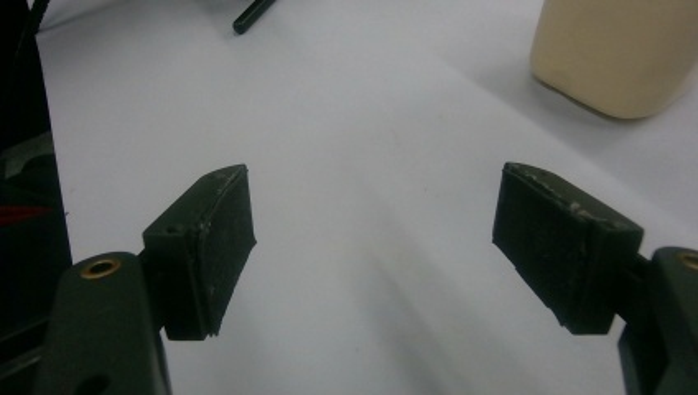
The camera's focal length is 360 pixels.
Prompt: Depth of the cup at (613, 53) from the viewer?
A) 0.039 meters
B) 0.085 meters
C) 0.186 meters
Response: C)

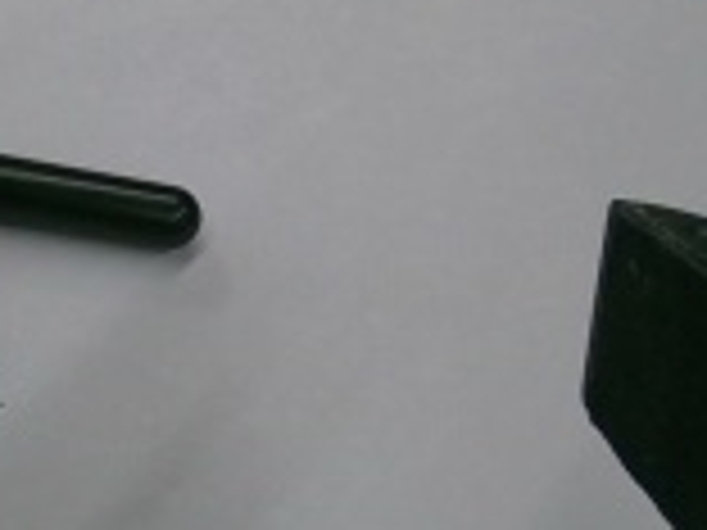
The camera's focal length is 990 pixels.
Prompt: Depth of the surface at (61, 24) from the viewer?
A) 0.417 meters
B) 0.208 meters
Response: B)

